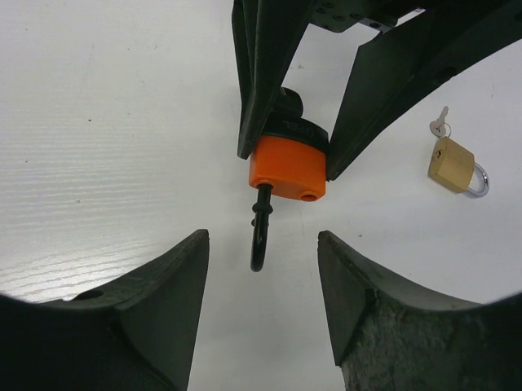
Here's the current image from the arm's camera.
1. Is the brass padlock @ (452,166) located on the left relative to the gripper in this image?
no
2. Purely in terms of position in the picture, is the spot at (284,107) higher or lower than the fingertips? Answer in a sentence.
In the picture, the spot at (284,107) appears higher than the fingertips.
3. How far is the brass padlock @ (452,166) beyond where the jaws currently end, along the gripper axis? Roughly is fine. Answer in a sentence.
The remaining forward travel before the fingers are even with the brass padlock @ (452,166) is 15 centimeters.
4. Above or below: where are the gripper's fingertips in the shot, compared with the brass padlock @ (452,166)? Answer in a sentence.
In the shot, the gripper's fingertips are below the brass padlock @ (452,166).
